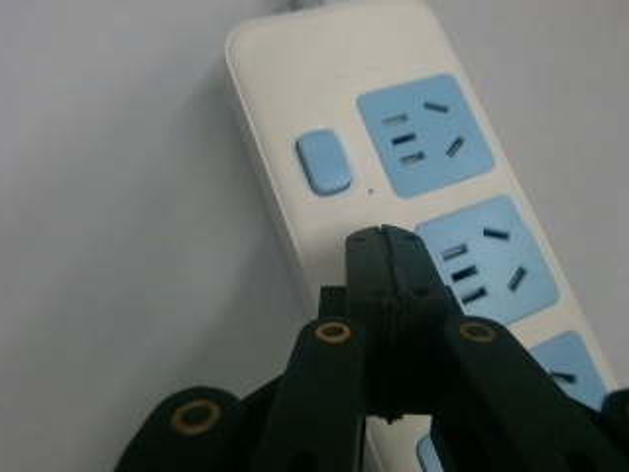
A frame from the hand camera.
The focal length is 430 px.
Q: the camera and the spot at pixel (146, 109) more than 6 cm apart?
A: Yes.
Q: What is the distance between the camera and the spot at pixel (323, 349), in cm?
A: 6.5 cm.
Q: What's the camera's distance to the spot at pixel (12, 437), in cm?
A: 12.0 cm.
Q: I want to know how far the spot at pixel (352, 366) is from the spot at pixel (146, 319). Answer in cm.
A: 8.9 cm.
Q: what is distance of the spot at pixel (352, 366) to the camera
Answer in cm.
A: 6.1 cm.
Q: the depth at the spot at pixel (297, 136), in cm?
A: 12.1 cm.
